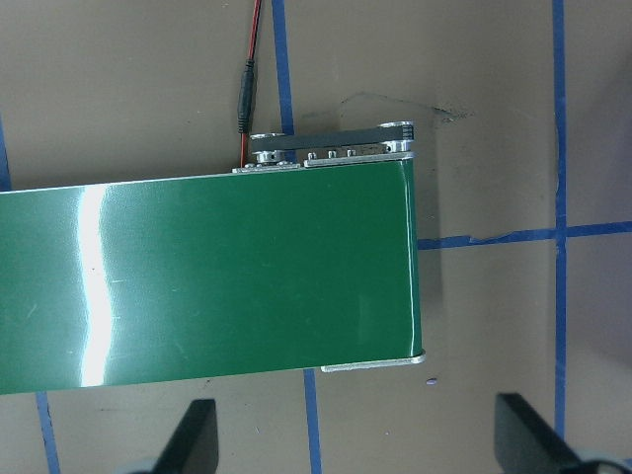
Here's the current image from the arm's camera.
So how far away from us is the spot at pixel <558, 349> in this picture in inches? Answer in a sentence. The camera is 17.1 inches from the spot at pixel <558, 349>.
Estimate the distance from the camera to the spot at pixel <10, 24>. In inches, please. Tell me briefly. Approximately 14.5 inches.
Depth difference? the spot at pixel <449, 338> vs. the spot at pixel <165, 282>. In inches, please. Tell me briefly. 3.3 inches more distance.
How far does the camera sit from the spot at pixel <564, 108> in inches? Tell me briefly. Roughly 15.8 inches from the viewpoint.
